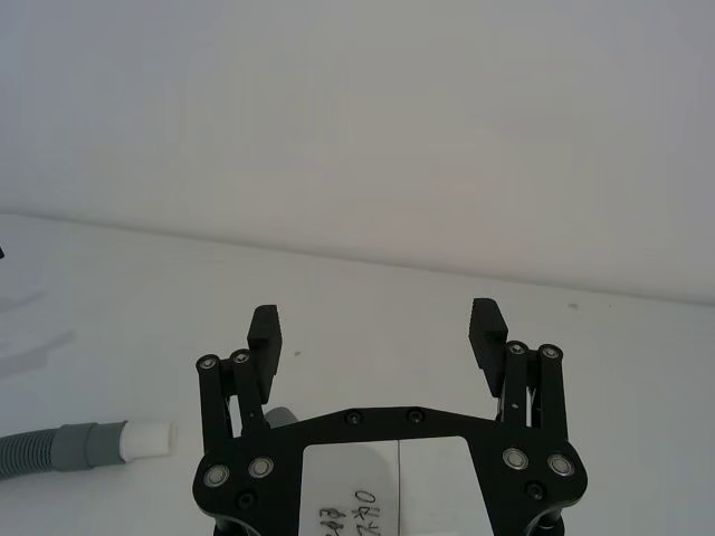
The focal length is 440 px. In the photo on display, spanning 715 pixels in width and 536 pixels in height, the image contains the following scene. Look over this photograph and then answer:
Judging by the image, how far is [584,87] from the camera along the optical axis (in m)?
0.335

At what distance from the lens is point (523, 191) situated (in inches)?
15.38

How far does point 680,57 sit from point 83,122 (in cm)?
52.1

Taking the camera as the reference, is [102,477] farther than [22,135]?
No

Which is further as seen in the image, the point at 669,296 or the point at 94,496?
the point at 669,296

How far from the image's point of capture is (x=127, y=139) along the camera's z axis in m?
0.436

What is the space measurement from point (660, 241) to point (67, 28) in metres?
0.560

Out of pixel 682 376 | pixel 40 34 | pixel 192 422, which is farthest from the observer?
pixel 40 34

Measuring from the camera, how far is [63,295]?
384 mm

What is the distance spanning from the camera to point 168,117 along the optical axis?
1.361 ft

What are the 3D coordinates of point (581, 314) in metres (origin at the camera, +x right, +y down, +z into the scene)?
(0.204, 0.043, 0.401)

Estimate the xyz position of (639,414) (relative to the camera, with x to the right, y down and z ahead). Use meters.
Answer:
(0.200, 0.105, 0.310)

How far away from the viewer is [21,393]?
0.297 meters

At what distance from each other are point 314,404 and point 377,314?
109 mm

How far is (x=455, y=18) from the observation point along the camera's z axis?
32.3 centimetres

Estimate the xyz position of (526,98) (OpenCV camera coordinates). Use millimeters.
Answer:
(133, -135, 347)

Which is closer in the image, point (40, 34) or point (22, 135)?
point (40, 34)

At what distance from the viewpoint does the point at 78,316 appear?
1.188 ft

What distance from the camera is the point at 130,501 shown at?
0.795ft

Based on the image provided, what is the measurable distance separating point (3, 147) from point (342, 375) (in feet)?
1.465

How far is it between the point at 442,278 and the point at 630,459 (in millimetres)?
214

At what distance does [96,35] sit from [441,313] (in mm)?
391

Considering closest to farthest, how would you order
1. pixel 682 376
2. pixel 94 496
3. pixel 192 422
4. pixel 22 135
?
1. pixel 94 496
2. pixel 192 422
3. pixel 682 376
4. pixel 22 135
